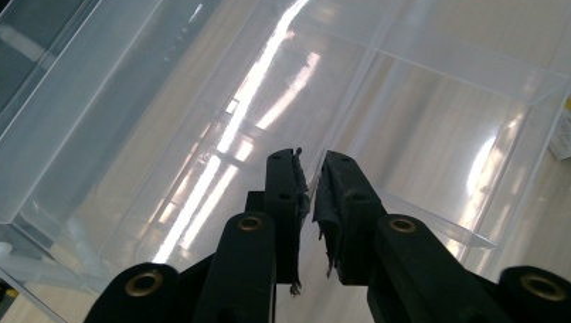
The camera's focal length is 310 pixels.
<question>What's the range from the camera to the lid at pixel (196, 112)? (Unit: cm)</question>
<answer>32.0 centimeters</answer>
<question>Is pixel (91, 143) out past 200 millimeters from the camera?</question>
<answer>Yes</answer>
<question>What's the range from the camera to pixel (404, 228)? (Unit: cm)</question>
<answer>7.3 centimeters</answer>
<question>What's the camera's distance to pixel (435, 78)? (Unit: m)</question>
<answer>0.300 meters</answer>
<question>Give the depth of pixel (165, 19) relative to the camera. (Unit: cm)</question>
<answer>35.2 centimeters</answer>
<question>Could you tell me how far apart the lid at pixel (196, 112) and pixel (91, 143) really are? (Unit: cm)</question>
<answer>11.6 centimeters</answer>
